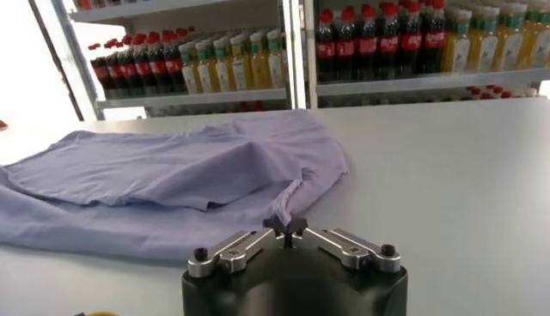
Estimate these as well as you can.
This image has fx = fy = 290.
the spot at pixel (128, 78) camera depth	1212 mm
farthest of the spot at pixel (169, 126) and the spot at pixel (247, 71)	the spot at pixel (247, 71)
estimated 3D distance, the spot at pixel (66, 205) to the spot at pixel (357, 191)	349 mm
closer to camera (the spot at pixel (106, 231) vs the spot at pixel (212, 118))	the spot at pixel (106, 231)
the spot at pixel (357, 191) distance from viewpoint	314 mm
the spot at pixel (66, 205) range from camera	347 mm
